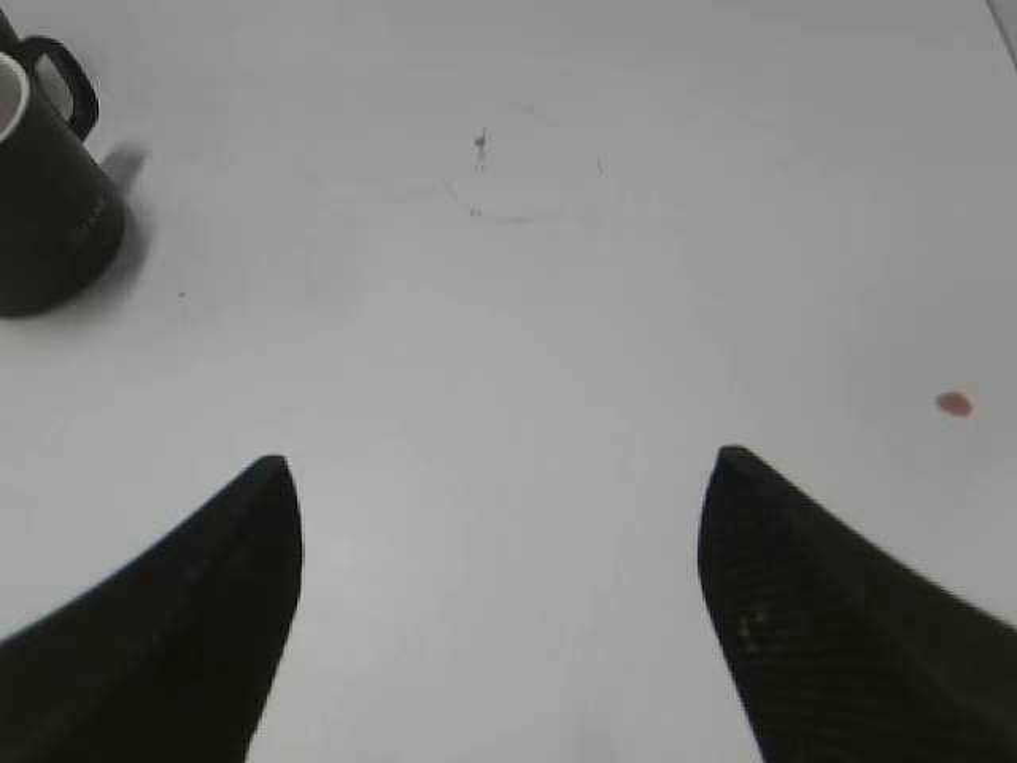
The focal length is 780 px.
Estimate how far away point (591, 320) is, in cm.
37.6
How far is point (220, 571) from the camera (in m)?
0.089
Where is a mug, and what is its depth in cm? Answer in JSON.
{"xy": [61, 207], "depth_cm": 34.8}
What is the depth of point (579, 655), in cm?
30.0
